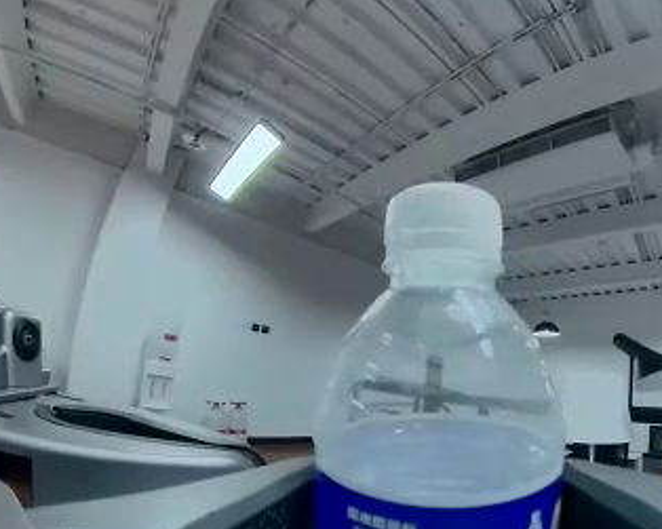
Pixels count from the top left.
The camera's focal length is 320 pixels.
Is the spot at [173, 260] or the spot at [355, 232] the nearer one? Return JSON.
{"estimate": "spot at [173, 260]"}
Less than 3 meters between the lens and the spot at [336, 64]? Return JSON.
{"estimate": true}
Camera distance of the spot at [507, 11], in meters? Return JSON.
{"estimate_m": 1.29}
